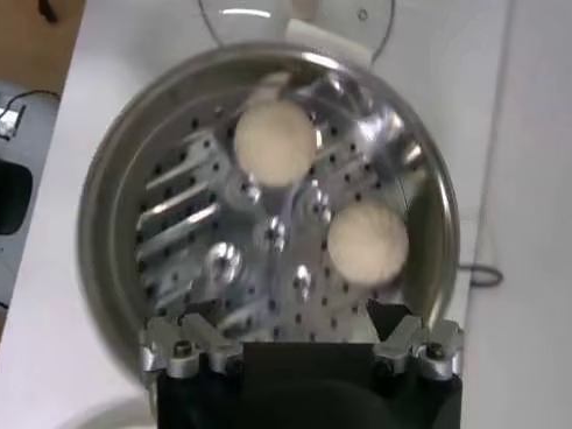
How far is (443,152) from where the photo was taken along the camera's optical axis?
57.0cm

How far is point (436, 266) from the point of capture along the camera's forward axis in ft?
1.06

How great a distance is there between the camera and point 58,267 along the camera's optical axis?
1.504ft

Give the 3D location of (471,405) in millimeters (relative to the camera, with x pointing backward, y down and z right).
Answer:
(-511, 255, 248)

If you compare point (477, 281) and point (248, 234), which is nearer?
point (248, 234)

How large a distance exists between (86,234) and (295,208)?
185mm

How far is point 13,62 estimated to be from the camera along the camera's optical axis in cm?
113.9

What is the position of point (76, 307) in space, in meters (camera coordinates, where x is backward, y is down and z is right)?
(-0.458, 0.113, -0.257)

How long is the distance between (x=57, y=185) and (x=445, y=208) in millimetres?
446

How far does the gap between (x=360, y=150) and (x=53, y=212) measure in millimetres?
377

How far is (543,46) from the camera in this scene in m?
0.58

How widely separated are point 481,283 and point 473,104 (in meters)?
0.27

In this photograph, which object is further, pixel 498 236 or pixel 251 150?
pixel 498 236

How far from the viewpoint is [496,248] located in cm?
54.4

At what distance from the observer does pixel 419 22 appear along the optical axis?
1.893 feet

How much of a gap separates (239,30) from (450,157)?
355mm

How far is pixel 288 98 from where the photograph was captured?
37.8 cm

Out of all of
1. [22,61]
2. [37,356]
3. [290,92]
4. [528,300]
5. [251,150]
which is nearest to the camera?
[251,150]

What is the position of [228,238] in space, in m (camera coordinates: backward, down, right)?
(-0.356, 0.022, -0.054)

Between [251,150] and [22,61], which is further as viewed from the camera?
[22,61]

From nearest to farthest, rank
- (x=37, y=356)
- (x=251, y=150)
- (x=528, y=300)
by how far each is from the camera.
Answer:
1. (x=251, y=150)
2. (x=37, y=356)
3. (x=528, y=300)

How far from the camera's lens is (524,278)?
0.54m

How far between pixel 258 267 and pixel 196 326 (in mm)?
193
